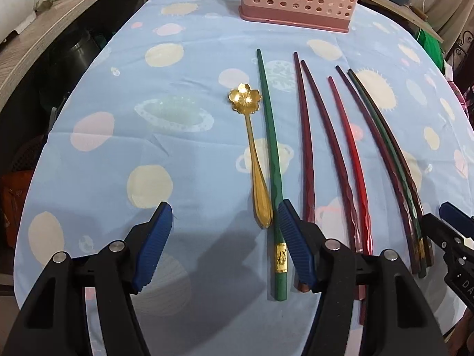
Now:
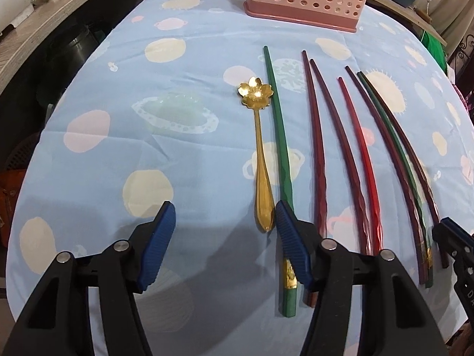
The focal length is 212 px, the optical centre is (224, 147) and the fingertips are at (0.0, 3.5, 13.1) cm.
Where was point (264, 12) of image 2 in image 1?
[257, 15]
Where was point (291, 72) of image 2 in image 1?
[282, 73]
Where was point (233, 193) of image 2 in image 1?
[228, 186]
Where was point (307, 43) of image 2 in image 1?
[299, 45]
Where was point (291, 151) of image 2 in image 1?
[281, 146]
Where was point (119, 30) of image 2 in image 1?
[119, 37]
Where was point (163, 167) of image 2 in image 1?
[164, 163]
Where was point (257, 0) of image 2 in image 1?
[251, 4]
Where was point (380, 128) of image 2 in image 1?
[369, 124]
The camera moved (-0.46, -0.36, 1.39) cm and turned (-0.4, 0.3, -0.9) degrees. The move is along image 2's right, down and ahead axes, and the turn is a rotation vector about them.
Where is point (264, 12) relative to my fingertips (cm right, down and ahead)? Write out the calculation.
In image 1: (257, 15)
Lens distortion: too large to triangulate
Depth by eye ≈ 24.7 cm
Right of the camera ≈ 5.5 cm
Down from the camera ≈ -18.8 cm
Offset = (right, down, depth) - fingertips = (5.5, -18.8, 24.7) - (0.0, 3.5, 13.1) = (5.5, -22.3, 11.6) cm
If I closed now, would that point be between the fingertips? no
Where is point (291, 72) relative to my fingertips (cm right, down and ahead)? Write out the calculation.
In image 1: (282, 73)
Lens distortion: small
Corrected for the turn = (282, 73) rotated by (0.4, -0.3, 0.9) degrees = (282, 72)
Shift in x = 282 - 291 = -9 px, too small to triangulate
Depth by eye ≈ 19.1 cm
Right of the camera ≈ 6.6 cm
Down from the camera ≈ -7.4 cm
Offset = (right, down, depth) - fingertips = (6.6, -7.4, 19.1) - (0.0, 3.5, 13.1) = (6.6, -10.9, 6.0) cm
If I closed now, would that point be between the fingertips? no
